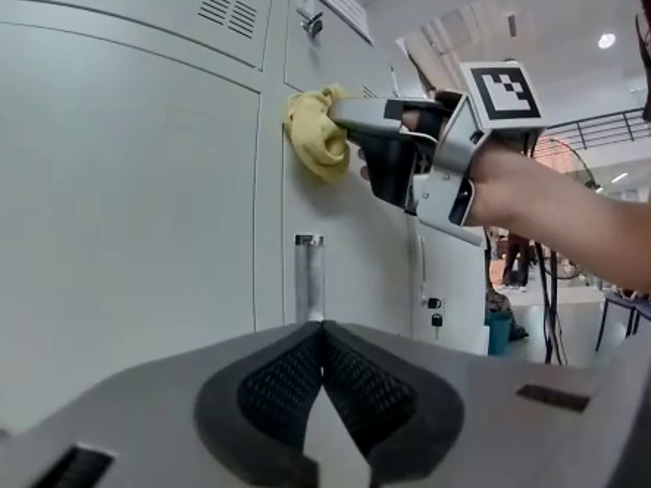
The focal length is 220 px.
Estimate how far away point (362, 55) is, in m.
0.398
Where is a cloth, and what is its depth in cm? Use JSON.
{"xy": [316, 131], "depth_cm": 19.3}
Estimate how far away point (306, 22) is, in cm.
28.4
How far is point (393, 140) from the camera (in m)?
0.201
